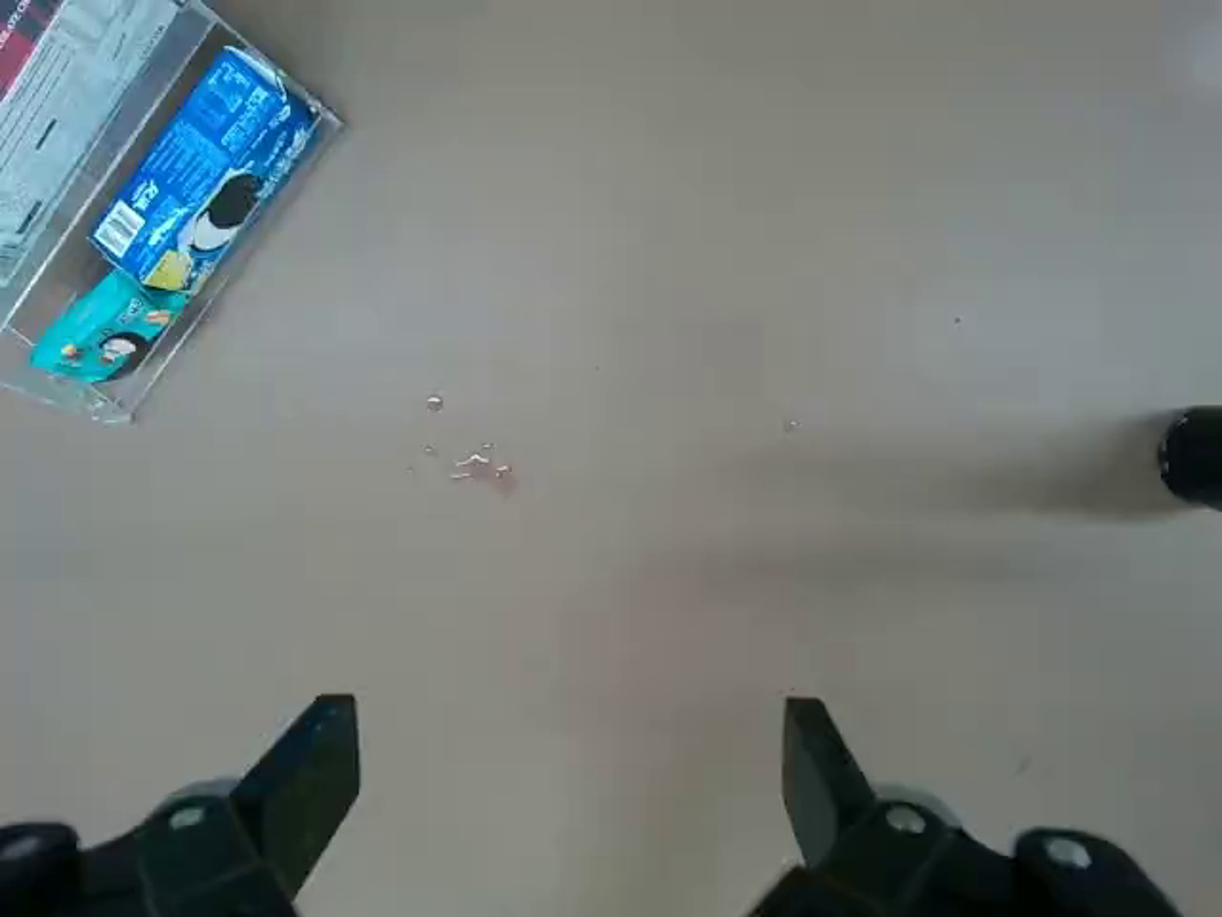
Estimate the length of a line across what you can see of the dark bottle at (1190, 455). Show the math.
Real size ~ 7.5 cm
Edge pixels: (1190, 409), (1190, 501)
Size in the image = 501 - 409 = 92 px
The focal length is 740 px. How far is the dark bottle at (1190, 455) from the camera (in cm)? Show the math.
Distance = focal length * real size / size in the image = 740 * 7.5 / 92 = 60.3 cm
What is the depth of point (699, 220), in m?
0.602
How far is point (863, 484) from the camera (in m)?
0.626
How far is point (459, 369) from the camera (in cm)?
61.9
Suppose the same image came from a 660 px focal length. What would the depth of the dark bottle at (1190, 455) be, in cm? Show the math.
Distance = focal length * real size / size in the image = 660 * 7.5 / 92 = 53.8 cm
